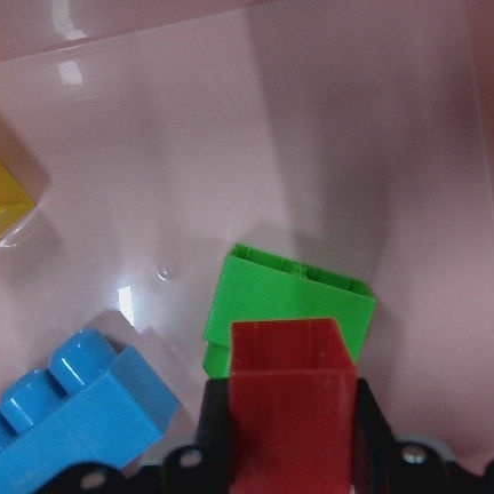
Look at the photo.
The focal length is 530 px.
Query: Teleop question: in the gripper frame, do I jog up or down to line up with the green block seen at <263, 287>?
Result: up
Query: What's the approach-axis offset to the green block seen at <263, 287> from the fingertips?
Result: 0.060 m
